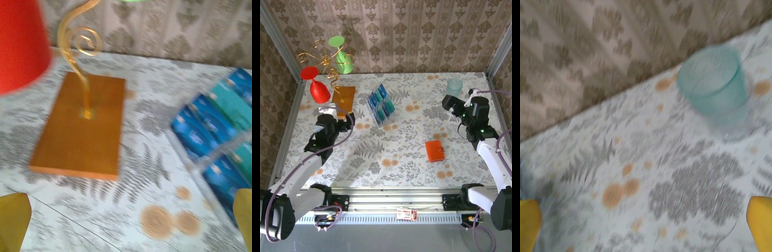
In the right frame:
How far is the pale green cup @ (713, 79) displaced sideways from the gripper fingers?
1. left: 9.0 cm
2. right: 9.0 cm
2.
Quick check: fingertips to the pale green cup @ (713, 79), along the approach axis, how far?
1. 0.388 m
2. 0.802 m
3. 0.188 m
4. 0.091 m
3.
